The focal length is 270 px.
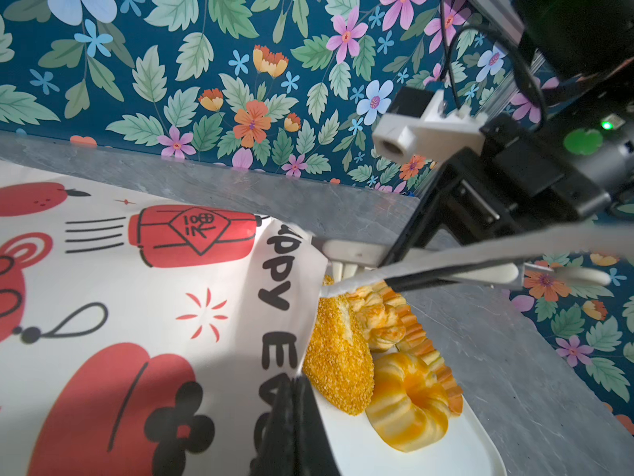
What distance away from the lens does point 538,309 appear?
67.1 centimetres

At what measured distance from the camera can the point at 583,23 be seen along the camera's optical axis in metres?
0.154

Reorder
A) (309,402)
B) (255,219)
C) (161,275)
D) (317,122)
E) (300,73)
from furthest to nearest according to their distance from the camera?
1. (317,122)
2. (300,73)
3. (255,219)
4. (161,275)
5. (309,402)

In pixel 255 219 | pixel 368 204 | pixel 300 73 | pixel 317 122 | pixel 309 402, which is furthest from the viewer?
pixel 368 204

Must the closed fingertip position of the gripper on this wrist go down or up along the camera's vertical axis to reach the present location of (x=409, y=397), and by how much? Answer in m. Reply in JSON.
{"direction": "down", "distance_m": 0.101}

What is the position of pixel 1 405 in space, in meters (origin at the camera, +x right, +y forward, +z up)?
(-0.110, 0.083, -0.055)

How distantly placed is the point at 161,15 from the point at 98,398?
0.431m

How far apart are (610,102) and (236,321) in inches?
8.54

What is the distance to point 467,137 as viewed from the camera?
0.186 metres

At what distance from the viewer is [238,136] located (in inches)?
19.45

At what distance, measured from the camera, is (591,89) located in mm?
163

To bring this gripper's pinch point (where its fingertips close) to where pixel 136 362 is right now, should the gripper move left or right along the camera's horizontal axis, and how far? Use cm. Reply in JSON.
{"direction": "left", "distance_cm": 6.3}

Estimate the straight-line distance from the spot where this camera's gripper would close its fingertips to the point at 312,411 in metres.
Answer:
0.020

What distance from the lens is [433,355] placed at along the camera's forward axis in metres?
0.359

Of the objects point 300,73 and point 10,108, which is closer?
point 10,108

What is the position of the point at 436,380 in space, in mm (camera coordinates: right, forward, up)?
(134, 312, -151)

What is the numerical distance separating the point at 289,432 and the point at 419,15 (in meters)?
0.631

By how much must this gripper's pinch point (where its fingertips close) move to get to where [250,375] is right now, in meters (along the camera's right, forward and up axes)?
(-0.017, 0.004, 0.004)

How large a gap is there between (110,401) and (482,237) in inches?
7.44

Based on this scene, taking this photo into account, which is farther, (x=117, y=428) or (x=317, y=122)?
(x=317, y=122)

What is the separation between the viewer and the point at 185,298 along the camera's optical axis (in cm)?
11.4

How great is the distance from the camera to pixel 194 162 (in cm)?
45.8

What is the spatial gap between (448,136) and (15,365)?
0.255 metres

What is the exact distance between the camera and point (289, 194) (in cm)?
52.3

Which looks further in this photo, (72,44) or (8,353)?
(72,44)

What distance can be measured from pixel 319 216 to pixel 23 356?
1.479ft

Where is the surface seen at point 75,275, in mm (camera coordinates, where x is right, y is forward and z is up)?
(-113, 115, -16)
